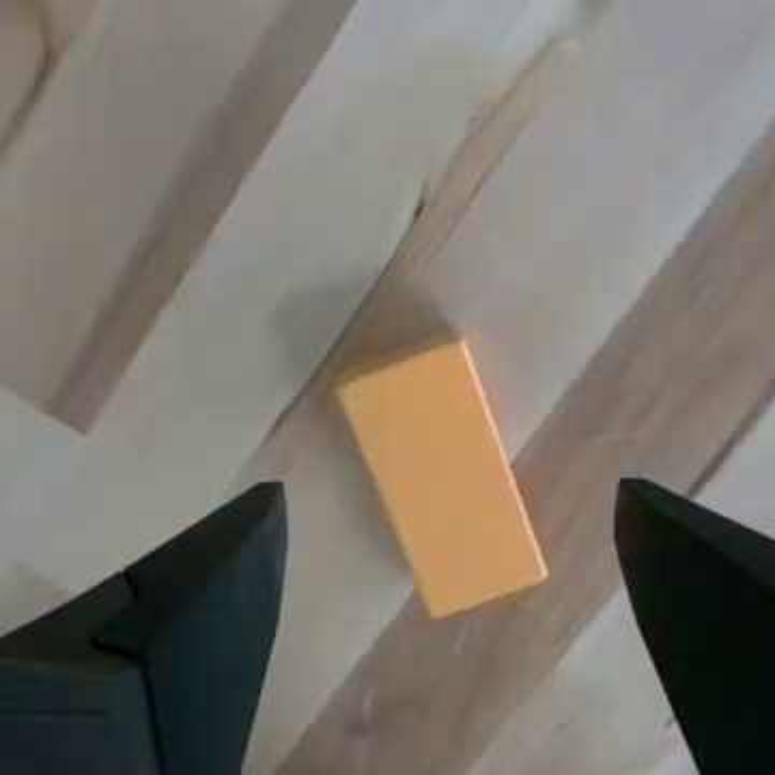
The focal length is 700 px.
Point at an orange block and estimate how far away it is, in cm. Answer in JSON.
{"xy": [414, 405], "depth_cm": 15.8}
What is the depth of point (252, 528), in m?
0.088
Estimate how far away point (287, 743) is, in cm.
19.3
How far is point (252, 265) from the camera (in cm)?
16.1
